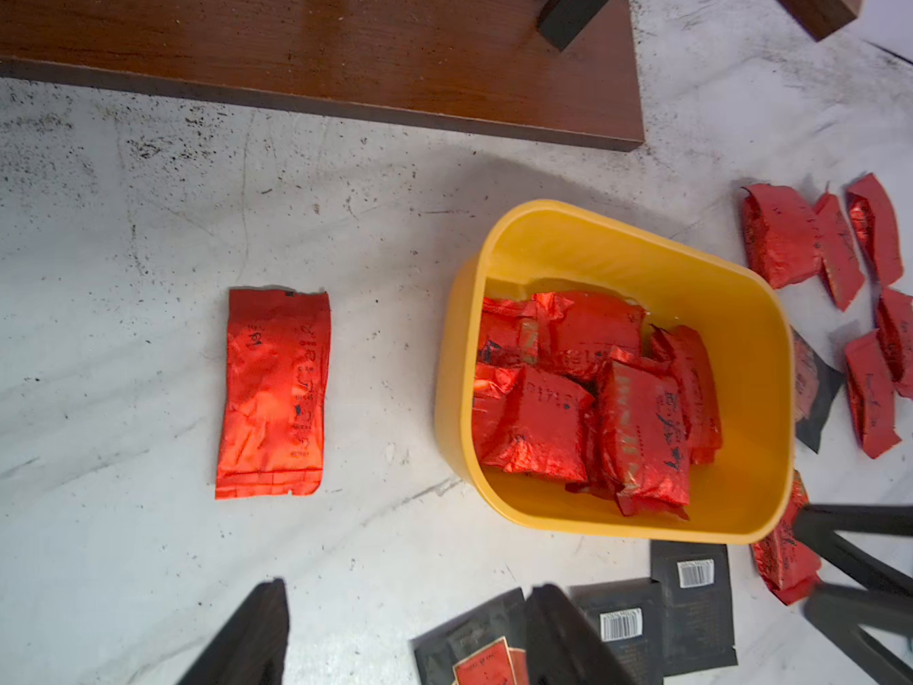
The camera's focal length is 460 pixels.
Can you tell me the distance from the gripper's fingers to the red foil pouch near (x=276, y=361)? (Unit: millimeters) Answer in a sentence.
The Euclidean distance from the gripper fingertips to the red foil pouch near (x=276, y=361) is 169 mm.

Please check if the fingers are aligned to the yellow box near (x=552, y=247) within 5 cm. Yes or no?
No.

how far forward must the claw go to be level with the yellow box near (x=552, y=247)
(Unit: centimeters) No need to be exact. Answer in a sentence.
The remaining forward travel before the fingers are even with the yellow box near (x=552, y=247) is 22 cm.

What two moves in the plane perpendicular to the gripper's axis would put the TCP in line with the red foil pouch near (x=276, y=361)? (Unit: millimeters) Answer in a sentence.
Aligning the claw with the red foil pouch near (x=276, y=361) in gripper coordinates takes 71 mm left and 25 mm down.

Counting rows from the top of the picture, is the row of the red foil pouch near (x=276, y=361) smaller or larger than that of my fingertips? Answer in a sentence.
The row number is smaller for the red foil pouch near (x=276, y=361).

